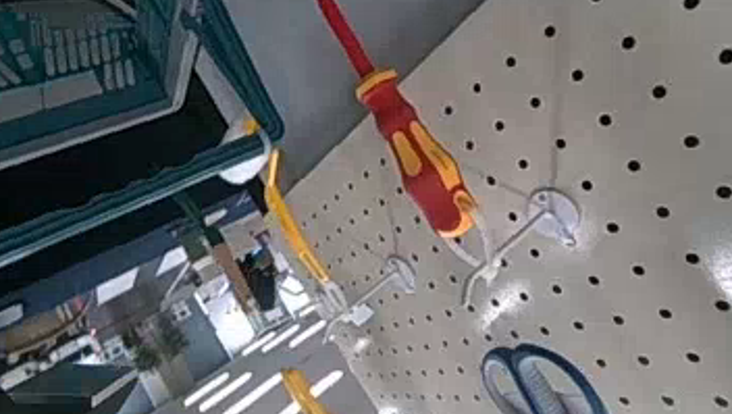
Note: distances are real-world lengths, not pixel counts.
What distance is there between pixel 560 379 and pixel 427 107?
0.746 ft

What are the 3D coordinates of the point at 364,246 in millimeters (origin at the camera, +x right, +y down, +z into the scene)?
(-1, 40, 458)

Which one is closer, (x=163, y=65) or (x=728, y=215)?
(x=728, y=215)

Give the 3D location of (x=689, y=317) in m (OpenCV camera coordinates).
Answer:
(0.182, 0.062, 0.256)

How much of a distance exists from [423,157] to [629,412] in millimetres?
235

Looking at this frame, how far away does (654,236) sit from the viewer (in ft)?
0.826

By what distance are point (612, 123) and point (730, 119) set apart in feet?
0.166

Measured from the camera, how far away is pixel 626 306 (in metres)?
0.280

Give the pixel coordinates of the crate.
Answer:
[50, 61]

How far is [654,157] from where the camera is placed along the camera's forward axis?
9.30 inches

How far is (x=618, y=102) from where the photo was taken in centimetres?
23.8

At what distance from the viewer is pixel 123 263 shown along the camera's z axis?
165.8 cm

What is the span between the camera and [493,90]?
28.7 centimetres

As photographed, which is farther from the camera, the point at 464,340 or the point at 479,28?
the point at 464,340

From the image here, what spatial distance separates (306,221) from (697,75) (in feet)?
1.282

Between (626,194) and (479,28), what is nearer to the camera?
(626,194)

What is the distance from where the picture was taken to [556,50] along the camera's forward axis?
0.822ft

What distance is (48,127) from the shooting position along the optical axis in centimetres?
37.5
